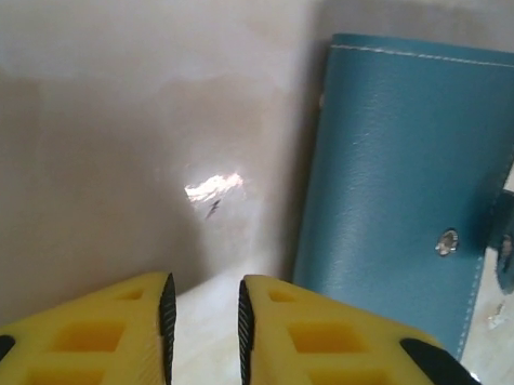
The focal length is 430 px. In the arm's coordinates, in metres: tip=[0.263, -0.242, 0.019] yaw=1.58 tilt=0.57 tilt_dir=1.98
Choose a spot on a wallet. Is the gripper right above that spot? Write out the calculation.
Wallet: at (423, 119)
Spot straight below the gripper: (193, 280)
Offset right in the image ≈ 0.052 m
Offset up in the image ≈ 0.036 m
Image right, in the arm's axes = (cos(yaw), sin(yaw)) = (cos(1.58), sin(1.58)) = (-0.009, 1.000)
Image up, in the arm's axes = (-sin(yaw), cos(yaw)) = (-1.000, -0.009)
Move = offset right × image right + offset up × image up = 0.052 × (-0.009, 1.000) + 0.036 × (-1.000, -0.009) = (-0.036, 0.052) m
Goal = tip + move = (0.263, -0.242) + (-0.036, 0.052) = (0.227, -0.190) m
Distance to move = √((-0.036)² + 0.052²) = 0.063 m
Lined up (within 0.02 m)? 0.063 ≥ 0.02, so no
